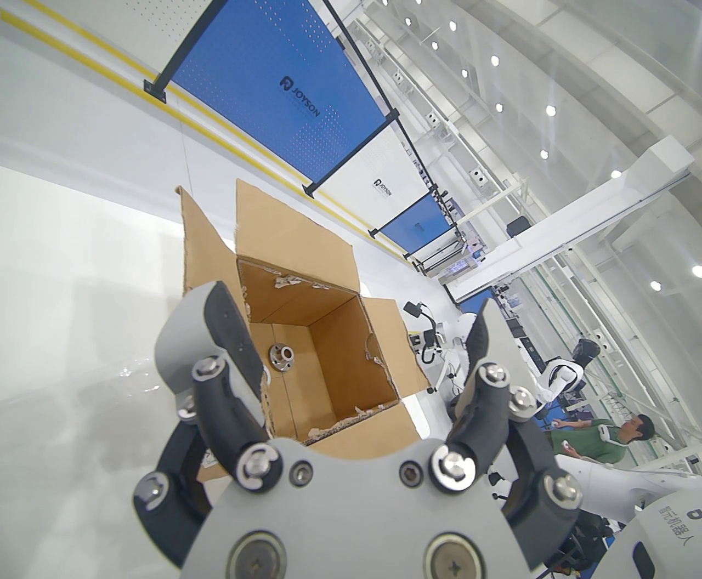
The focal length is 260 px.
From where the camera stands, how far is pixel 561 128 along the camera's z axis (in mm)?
4864

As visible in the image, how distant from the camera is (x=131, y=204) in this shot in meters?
1.105

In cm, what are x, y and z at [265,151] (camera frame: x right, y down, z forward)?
(-83.8, -125.2, 233.0)

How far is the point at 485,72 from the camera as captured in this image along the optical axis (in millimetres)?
5434

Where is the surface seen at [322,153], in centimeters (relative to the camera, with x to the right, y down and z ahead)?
(-34.0, -128.7, 245.1)

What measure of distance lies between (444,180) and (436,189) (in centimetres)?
315.4

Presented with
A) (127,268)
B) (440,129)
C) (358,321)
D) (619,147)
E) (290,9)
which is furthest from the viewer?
(440,129)

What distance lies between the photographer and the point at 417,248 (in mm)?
4596

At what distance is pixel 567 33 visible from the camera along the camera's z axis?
398.2cm

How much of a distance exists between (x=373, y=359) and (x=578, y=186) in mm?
6720

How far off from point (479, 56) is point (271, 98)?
5958 millimetres

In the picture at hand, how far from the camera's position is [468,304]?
5.786 m

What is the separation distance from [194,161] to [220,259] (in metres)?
1.755

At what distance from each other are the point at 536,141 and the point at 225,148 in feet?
20.864

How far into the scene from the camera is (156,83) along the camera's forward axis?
1541 millimetres

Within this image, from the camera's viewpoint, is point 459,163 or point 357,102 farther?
point 459,163

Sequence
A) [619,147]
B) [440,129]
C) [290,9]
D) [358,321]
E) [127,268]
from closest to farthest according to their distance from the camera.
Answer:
[127,268], [358,321], [290,9], [619,147], [440,129]

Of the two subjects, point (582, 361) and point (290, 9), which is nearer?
point (290, 9)

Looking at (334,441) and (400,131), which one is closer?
(334,441)

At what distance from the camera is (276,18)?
1.474 meters

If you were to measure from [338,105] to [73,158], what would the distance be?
5.829 feet

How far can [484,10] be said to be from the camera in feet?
15.221

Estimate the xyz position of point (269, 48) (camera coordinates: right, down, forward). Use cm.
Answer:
(-57.5, -155.3, 159.9)
